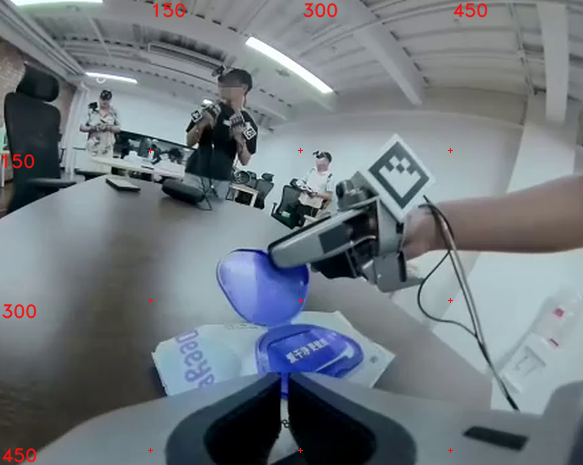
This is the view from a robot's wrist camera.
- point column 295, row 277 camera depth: 22 cm
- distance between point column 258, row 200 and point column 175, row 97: 352 cm
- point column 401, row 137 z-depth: 252 cm
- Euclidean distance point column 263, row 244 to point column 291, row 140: 461 cm
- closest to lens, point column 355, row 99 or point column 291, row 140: Point column 355, row 99
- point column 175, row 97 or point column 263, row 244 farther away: Point column 175, row 97
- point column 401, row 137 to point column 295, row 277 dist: 307 cm
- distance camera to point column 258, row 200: 436 cm
